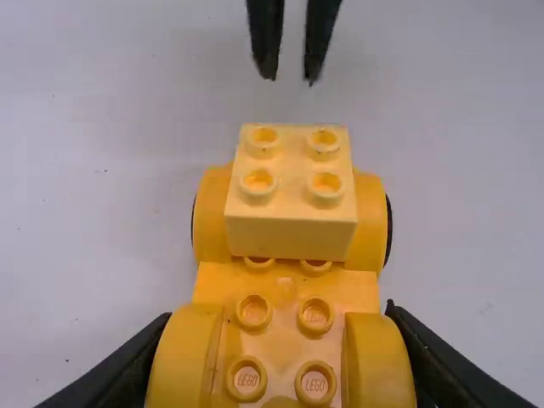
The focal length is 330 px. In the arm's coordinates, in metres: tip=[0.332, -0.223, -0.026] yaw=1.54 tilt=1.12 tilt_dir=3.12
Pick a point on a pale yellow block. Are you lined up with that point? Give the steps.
Pale yellow block: pixel (292, 192)
Spot straight below the gripper: (281, 327)
Offset right in the image ≈ 0.004 m
Offset up in the image ≈ 0.024 m
Image right, in the arm's axes = (cos(yaw), sin(yaw)) = (cos(1.54), sin(1.54)) = (0.031, 1.000)
Image up, in the arm's axes = (-sin(yaw), cos(yaw)) = (-1.000, 0.031)
Move = offset right × image right + offset up × image up = 0.004 × (0.031, 1.000) + 0.024 × (-1.000, 0.031) = (-0.024, 0.005) m
Target = tip + move = (0.332, -0.223) + (-0.024, 0.005) = (0.308, -0.218) m
Length of the move = √((-0.024)² + 0.005²) = 0.025 m
Lined up (within 0.02 m)? 0.025 ≥ 0.02, so no
